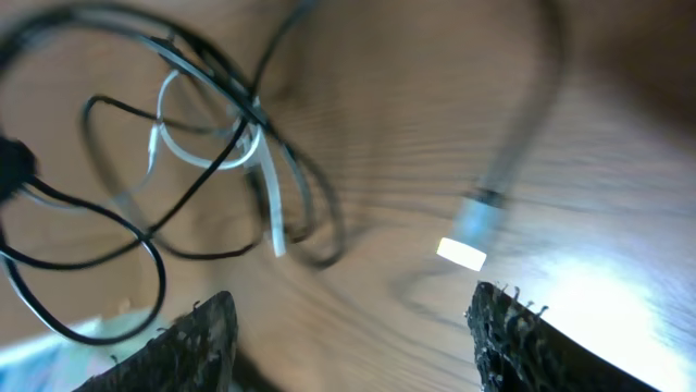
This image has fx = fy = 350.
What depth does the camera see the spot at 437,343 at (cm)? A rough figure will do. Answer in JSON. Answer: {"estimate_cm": 22}
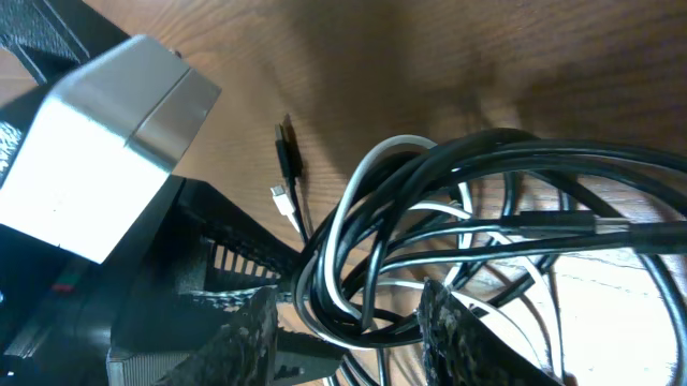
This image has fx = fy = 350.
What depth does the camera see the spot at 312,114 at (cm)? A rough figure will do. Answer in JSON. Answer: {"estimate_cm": 23}
